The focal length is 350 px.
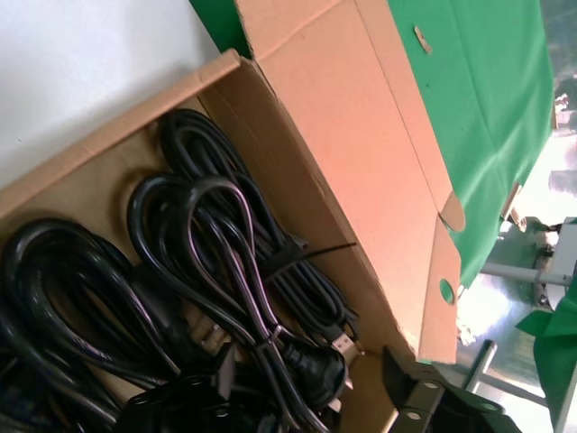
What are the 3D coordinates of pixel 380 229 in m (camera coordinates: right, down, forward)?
(0.064, 0.008, 0.250)

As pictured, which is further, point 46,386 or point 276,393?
point 276,393

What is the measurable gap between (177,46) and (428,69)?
279 millimetres

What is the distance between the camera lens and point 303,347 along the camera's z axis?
0.196 metres

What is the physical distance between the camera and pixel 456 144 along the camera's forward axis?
41.6 cm

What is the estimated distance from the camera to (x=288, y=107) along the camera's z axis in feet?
0.600

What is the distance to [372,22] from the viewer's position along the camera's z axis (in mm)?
302

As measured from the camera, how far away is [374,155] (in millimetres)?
265

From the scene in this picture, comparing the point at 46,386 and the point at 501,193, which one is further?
the point at 501,193

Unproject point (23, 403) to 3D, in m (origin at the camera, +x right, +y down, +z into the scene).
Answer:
(-0.104, 0.072, 0.136)

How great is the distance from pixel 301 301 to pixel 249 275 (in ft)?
0.177

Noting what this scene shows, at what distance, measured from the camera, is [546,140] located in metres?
0.609

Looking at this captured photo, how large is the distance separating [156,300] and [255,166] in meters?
0.095

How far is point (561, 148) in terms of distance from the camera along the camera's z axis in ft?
10.789

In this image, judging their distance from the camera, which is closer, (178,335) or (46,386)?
(46,386)

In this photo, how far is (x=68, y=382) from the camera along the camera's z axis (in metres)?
0.138

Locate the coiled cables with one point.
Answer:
(207, 271)

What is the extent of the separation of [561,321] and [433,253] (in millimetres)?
1161
